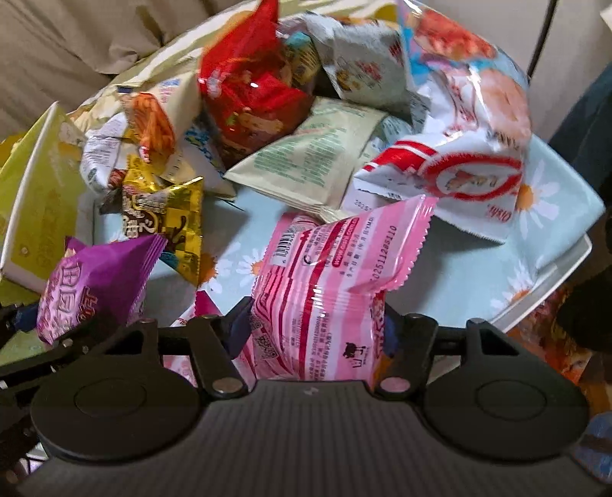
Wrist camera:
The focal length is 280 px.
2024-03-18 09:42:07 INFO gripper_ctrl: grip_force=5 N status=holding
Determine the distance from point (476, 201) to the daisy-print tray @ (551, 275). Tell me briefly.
approx 3.0 inches
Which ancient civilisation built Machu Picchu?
The Inca
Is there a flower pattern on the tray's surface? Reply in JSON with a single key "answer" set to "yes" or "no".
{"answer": "yes"}
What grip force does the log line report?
5 N
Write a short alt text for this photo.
Gripper holding a snack bag over a tray of packets
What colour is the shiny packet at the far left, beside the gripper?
Purple
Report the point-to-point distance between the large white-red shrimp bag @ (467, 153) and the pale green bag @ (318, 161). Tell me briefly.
roughly 3.0 inches
